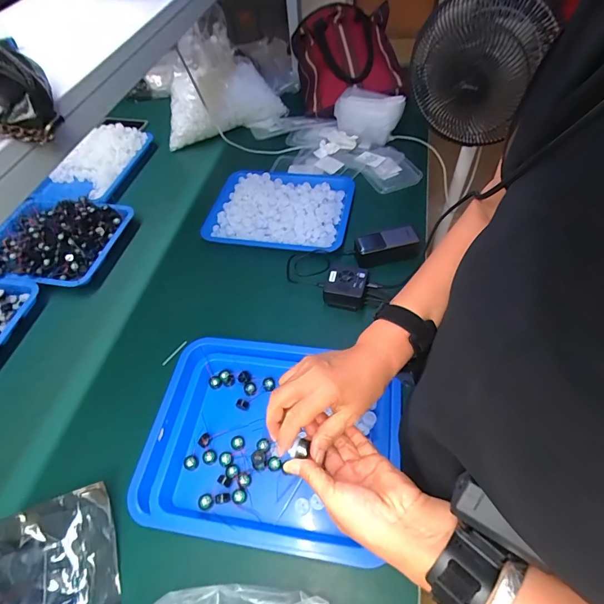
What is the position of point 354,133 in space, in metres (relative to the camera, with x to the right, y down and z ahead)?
(0.141, -0.459, 1.004)

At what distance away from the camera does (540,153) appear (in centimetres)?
26.1

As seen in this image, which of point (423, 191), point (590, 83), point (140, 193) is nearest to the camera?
point (590, 83)

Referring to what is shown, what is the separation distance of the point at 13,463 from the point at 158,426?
32.4 cm

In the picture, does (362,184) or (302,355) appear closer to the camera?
(302,355)

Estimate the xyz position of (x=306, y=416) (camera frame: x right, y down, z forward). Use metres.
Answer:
(0.004, 0.109, 0.351)

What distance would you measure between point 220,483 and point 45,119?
49.7 centimetres

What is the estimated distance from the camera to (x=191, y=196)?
1.080 meters

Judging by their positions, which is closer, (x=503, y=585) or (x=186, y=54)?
(x=503, y=585)

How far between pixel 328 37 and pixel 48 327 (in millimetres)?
1031

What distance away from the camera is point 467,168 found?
3.447ft

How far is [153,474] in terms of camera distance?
55.4 cm

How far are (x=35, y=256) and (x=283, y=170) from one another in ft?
2.013

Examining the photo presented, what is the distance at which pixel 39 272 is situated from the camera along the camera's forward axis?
2.614ft

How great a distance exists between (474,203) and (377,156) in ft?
2.127

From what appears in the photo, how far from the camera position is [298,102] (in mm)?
1188

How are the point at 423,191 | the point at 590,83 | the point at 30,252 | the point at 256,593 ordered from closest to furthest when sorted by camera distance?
the point at 590,83
the point at 256,593
the point at 30,252
the point at 423,191

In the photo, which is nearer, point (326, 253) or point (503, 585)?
point (503, 585)

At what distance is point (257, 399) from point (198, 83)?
758 mm

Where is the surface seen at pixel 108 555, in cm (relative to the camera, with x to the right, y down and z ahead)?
(-26.9, 35.2, 51.3)

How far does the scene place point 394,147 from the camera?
1013 millimetres

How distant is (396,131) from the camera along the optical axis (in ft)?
3.267

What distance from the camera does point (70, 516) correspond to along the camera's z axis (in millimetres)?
530
